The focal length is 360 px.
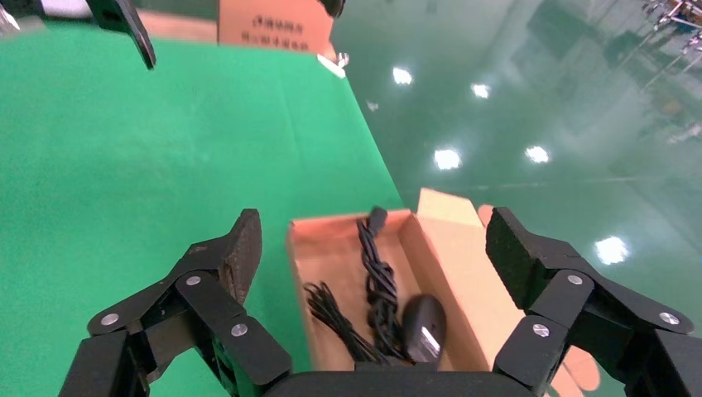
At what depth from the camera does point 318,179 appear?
571mm

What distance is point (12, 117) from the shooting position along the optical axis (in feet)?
1.580

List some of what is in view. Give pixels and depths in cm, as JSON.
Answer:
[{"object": "box wall", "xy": [302, 274], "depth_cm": 45.9}]

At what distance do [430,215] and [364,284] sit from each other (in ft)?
0.446

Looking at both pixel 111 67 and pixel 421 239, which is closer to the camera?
pixel 421 239

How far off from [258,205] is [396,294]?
22.5cm

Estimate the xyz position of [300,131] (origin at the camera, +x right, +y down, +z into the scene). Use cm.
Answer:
(-9.1, -12.5, 63.0)

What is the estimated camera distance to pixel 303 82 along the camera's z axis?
718 millimetres

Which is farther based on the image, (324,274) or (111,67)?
(111,67)

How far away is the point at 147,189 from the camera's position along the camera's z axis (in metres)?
0.472

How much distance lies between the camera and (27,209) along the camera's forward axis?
41.1cm

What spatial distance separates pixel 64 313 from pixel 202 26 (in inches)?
72.60

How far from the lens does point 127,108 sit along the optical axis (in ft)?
1.798

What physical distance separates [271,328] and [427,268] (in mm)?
211

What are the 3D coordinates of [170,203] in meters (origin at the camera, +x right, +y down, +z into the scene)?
(-0.239, 0.002, 0.468)

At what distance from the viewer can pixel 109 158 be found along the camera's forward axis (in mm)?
486

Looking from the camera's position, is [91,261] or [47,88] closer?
[91,261]

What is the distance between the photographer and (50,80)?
1.769ft
